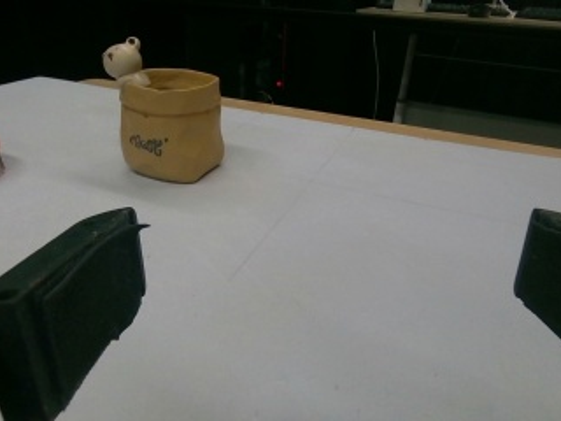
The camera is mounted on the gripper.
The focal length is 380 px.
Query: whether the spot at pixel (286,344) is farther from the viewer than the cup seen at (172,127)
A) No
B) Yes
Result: A) No
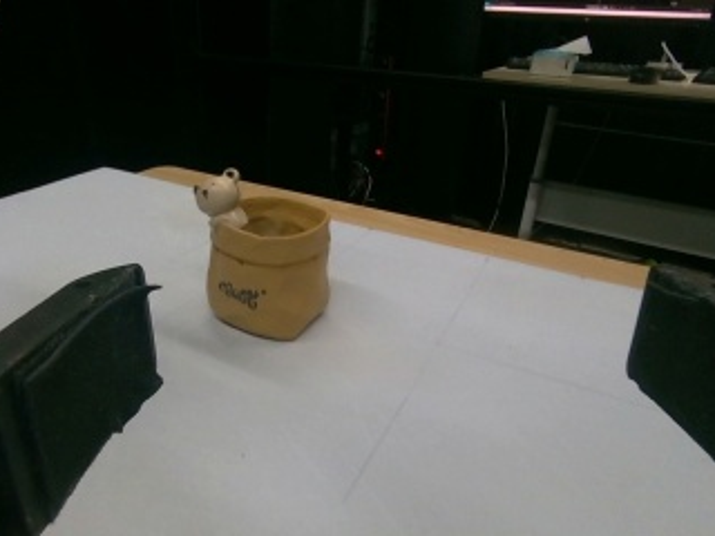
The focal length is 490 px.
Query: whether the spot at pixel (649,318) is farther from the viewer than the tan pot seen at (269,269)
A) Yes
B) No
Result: B) No
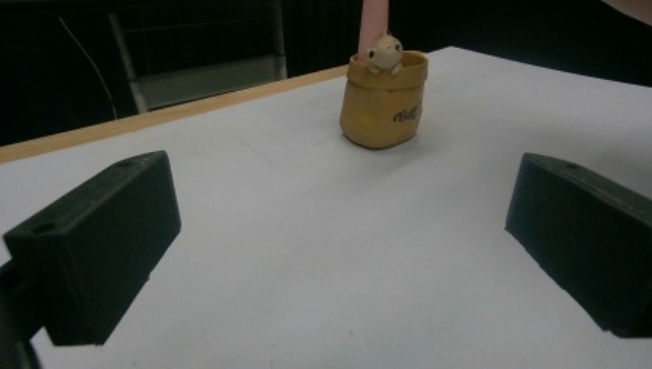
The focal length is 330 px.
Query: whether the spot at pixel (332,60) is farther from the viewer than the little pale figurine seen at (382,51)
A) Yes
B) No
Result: A) Yes
